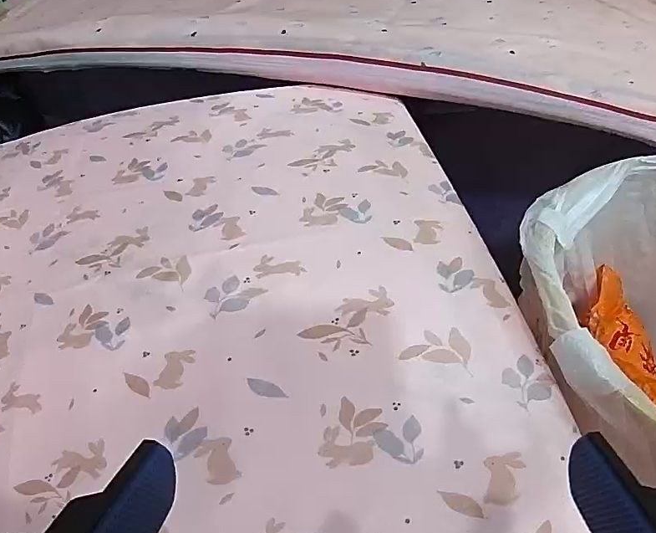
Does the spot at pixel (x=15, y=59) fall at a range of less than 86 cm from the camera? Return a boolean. True
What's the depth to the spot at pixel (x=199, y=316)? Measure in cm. 27.2 cm
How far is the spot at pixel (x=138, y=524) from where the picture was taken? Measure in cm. 8.9 cm
